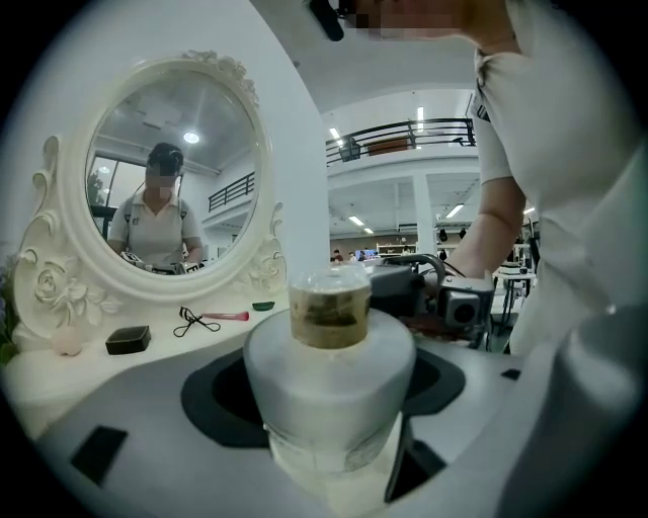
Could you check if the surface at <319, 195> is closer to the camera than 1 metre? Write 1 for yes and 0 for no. 1
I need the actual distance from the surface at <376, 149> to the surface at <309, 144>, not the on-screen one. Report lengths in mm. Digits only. 2721
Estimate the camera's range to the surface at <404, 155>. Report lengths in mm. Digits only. 2131
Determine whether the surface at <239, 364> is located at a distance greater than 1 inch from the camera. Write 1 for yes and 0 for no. 1
